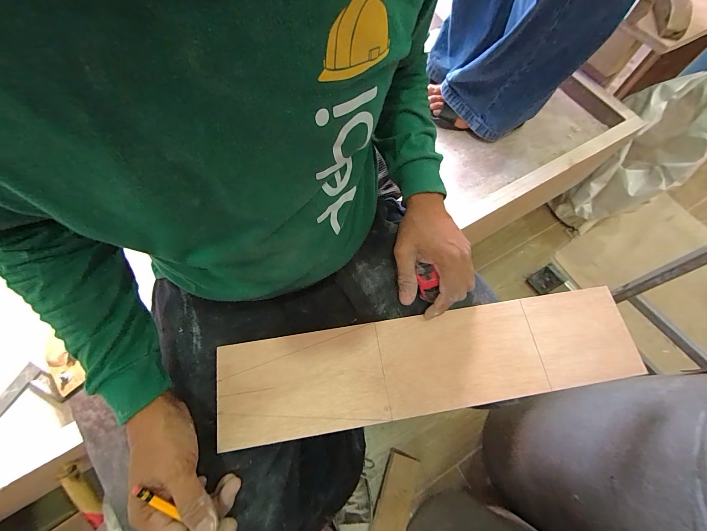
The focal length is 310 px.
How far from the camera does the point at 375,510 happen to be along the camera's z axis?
2.451 ft

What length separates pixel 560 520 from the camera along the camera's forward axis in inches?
20.71

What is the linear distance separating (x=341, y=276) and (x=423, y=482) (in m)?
0.682

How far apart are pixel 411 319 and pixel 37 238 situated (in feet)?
1.359

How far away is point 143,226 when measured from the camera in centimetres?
27.0

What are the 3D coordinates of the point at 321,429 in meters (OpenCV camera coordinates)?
(-0.038, 0.192, 0.359)

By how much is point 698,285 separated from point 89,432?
172.3 cm

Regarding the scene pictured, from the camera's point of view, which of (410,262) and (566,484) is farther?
(566,484)

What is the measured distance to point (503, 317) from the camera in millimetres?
413

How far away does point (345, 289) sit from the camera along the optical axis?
431 millimetres

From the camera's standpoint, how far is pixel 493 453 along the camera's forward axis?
0.805m

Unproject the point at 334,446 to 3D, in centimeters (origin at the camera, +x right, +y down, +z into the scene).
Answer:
(-3.3, 32.1, 54.4)

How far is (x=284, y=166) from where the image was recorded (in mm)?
268

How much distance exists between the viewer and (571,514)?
1.637 ft

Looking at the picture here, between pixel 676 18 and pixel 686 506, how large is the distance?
863mm

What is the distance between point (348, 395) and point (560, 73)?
0.738m

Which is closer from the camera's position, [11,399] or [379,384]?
[379,384]

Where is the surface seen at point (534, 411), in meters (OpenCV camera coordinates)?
(0.391, 0.316, 0.661)

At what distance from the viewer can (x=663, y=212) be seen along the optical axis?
113.7cm

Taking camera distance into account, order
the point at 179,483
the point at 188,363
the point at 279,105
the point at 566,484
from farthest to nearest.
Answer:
1. the point at 566,484
2. the point at 188,363
3. the point at 179,483
4. the point at 279,105

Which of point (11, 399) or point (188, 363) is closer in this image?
point (188, 363)

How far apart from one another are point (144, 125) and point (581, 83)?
1.040m

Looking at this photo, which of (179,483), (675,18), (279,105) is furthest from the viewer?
(675,18)
